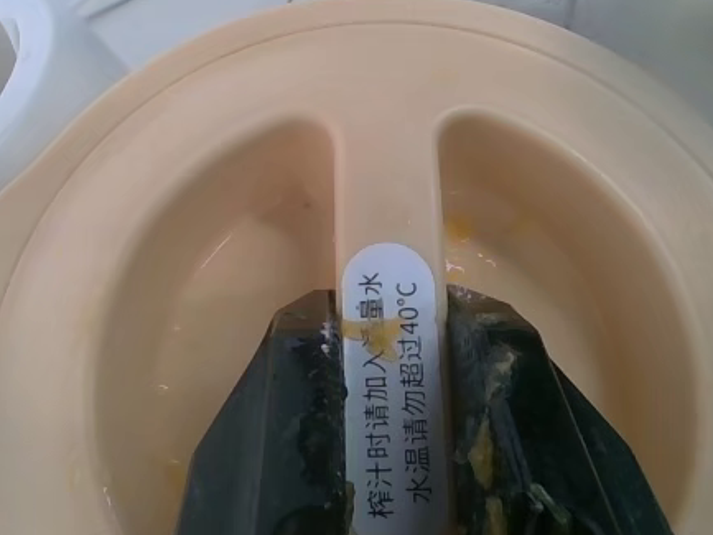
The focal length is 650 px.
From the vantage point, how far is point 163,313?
0.365 feet

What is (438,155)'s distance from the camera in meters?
0.106

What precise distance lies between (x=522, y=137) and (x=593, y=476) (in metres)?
0.063

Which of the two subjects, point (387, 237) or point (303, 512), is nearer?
point (303, 512)

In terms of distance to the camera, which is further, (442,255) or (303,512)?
(442,255)

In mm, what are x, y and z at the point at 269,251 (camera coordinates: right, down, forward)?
(-16, -3, 115)

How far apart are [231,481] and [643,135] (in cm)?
8.9

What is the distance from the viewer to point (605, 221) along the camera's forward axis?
0.108m

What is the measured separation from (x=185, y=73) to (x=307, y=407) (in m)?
0.075

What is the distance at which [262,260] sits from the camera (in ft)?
0.378

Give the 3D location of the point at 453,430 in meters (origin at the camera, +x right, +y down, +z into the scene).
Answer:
(0.012, 0.020, 0.081)

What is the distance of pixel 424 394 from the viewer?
84 millimetres

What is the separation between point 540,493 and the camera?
0.202 ft

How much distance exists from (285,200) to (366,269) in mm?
30

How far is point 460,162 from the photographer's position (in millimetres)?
114

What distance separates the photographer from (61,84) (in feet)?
0.409

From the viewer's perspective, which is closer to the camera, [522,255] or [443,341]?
[443,341]

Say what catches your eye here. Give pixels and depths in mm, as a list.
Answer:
- lid (293, 191): 116 mm
